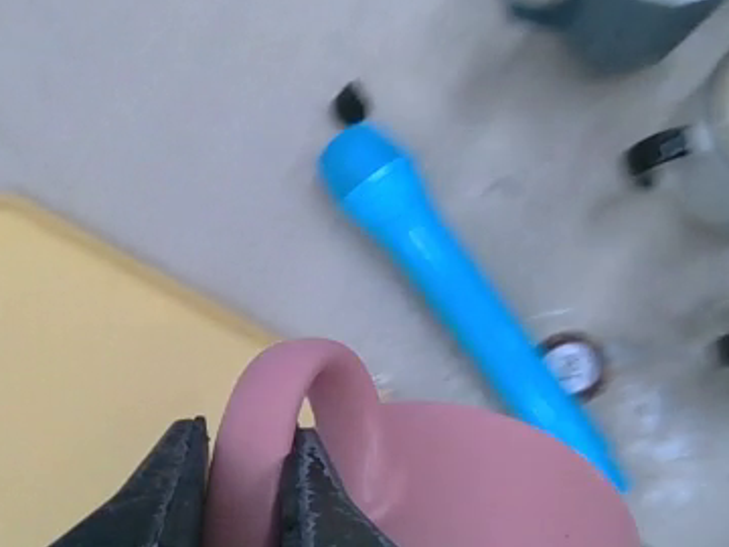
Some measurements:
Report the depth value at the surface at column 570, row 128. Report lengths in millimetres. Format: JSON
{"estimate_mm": 508}

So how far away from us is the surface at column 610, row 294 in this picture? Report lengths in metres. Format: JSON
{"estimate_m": 0.490}

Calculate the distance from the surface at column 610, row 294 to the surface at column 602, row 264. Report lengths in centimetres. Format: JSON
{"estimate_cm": 1.7}

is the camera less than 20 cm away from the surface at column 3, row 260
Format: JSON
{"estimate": false}

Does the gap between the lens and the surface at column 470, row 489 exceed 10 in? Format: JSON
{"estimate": false}

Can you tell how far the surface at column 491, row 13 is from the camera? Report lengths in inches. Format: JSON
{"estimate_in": 20.5}

